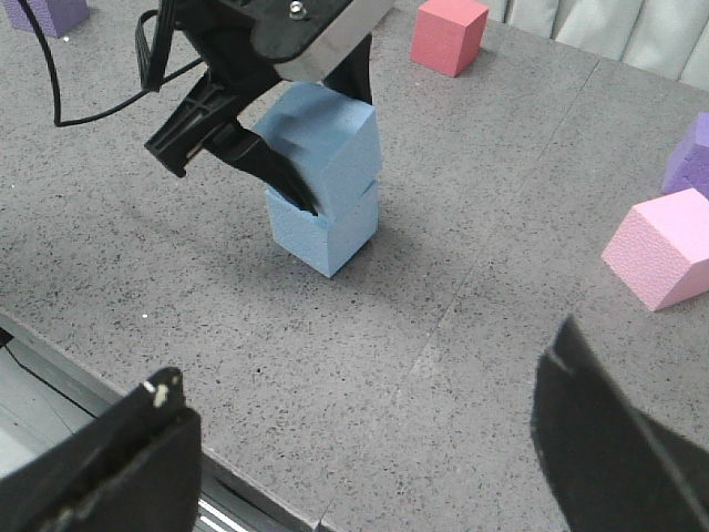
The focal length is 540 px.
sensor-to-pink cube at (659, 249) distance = 39.8 centimeters.
